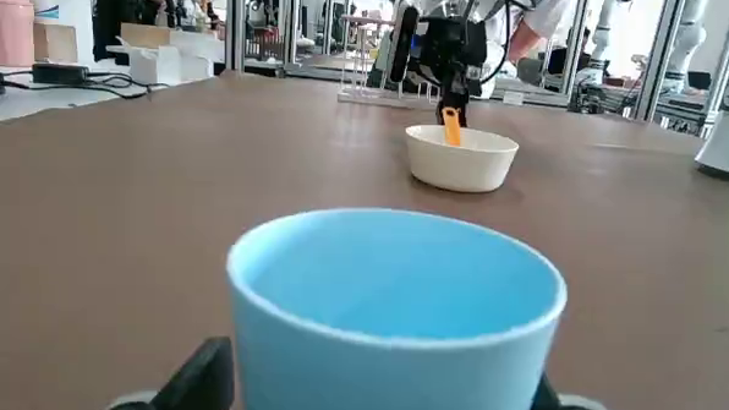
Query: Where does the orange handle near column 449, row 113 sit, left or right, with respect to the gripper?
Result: It's right for the orange handle near column 449, row 113.
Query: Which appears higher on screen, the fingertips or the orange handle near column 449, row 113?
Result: The orange handle near column 449, row 113 is higher in the photo.
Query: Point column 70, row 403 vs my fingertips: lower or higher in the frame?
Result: Point column 70, row 403 is lower in the frame.
